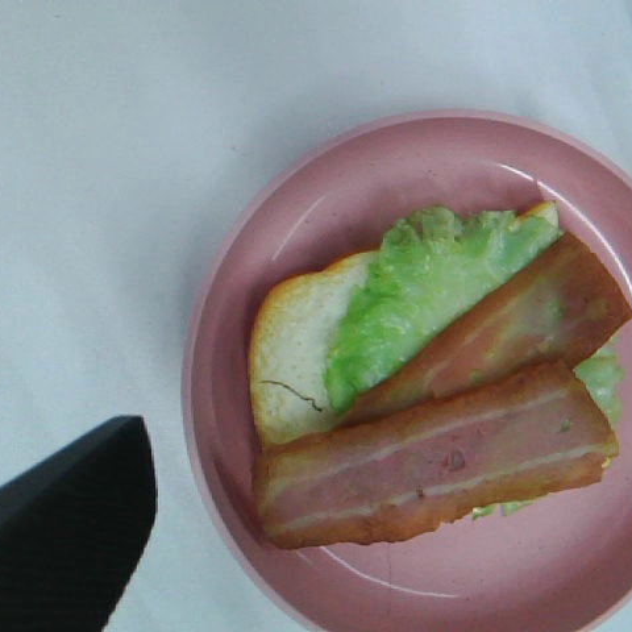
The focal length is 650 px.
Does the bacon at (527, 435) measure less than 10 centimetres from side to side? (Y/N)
Y

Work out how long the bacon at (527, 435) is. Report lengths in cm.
13.2

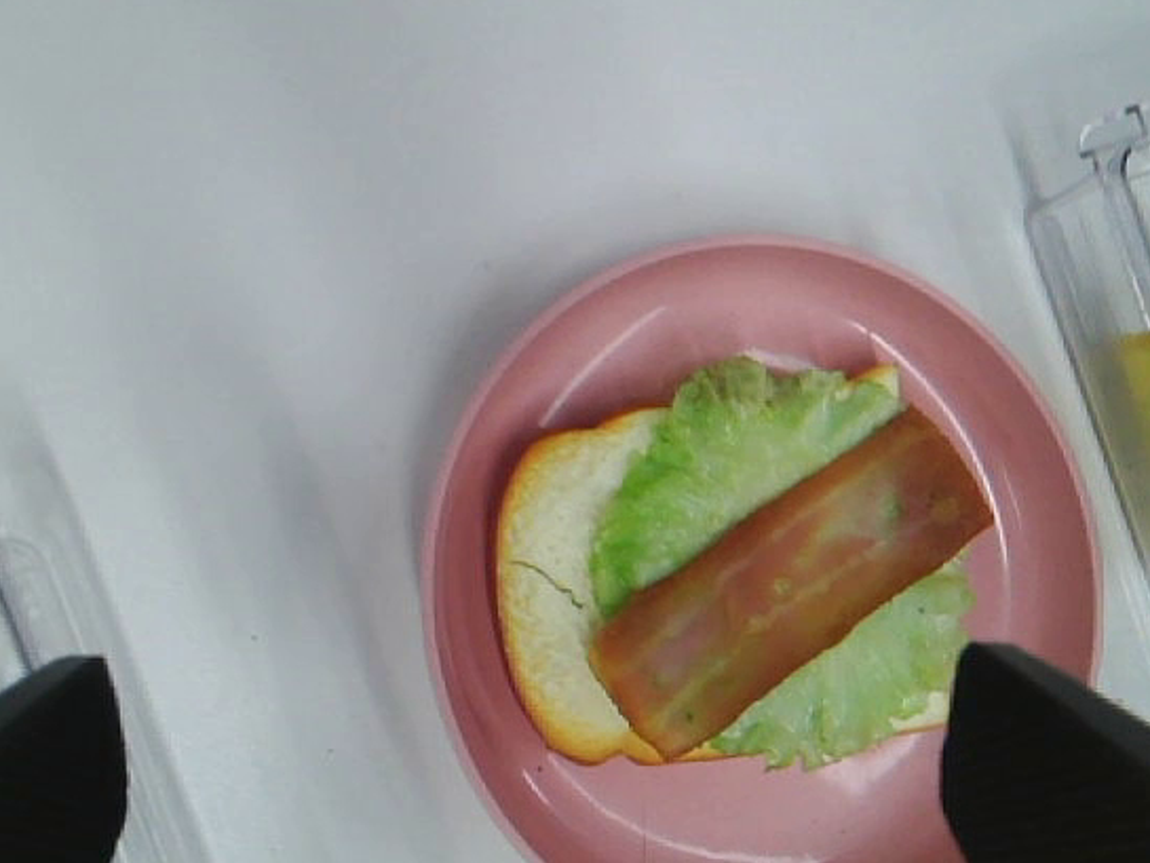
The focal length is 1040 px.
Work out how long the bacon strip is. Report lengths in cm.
12.4

